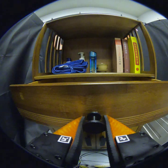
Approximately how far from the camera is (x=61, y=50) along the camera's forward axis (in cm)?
58.9

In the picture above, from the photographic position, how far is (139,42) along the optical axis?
299 mm

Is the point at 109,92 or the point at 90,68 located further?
the point at 90,68

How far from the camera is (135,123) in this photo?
0.131 meters

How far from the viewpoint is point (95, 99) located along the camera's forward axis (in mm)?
133

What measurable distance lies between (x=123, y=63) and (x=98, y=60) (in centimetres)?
23.4

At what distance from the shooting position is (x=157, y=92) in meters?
0.113

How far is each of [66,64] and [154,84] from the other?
41.3 centimetres

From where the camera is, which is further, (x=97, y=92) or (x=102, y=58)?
(x=102, y=58)

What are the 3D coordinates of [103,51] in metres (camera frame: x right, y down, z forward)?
(0.161, -0.322, 0.582)

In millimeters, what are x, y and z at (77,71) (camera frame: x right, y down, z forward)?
(-32, -72, 394)

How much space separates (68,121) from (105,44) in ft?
2.250

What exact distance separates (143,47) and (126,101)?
3.375 feet

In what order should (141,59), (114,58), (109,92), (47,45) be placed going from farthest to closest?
(114,58)
(47,45)
(141,59)
(109,92)

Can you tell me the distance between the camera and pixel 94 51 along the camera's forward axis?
592 millimetres

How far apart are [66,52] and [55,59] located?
183 millimetres

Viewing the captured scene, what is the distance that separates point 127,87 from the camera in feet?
0.399

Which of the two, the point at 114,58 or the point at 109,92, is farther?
the point at 114,58

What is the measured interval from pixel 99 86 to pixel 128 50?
45.1cm

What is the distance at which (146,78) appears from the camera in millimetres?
243

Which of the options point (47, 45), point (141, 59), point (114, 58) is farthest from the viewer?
point (114, 58)

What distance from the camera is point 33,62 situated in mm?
292

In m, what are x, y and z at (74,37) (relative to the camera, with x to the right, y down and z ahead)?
(-0.104, -0.480, 0.568)
